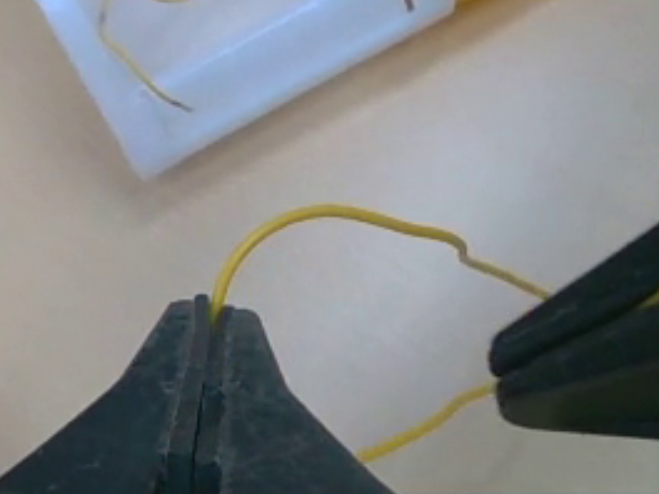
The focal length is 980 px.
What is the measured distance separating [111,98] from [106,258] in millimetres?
65

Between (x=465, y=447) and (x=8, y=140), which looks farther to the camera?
(x=8, y=140)

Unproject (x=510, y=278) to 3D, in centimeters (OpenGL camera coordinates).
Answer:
(5.9, -1.0, -33.1)

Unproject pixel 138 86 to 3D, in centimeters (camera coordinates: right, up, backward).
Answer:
(-5.9, 5.0, -29.6)

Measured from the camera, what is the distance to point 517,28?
35.3 cm

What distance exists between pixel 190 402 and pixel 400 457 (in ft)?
0.740

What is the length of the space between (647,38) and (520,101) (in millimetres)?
51

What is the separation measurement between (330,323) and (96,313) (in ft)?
0.262

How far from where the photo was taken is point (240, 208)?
0.338 meters

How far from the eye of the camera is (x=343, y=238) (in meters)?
0.335

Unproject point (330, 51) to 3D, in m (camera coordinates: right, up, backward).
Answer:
(0.000, 0.064, -0.318)

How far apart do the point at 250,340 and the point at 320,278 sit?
0.680ft

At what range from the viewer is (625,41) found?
35.2 centimetres

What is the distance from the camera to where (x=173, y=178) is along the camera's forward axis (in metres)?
0.341

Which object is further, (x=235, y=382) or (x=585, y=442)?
(x=585, y=442)

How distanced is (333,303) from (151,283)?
0.063m

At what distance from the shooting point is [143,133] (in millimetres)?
302

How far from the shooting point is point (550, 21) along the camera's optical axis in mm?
354

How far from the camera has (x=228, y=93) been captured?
12.18 inches

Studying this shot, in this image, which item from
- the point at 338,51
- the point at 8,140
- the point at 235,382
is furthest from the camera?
the point at 8,140

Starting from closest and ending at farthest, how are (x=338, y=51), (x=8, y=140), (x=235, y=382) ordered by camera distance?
(x=235, y=382) < (x=338, y=51) < (x=8, y=140)

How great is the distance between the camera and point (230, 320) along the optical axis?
13.5 centimetres
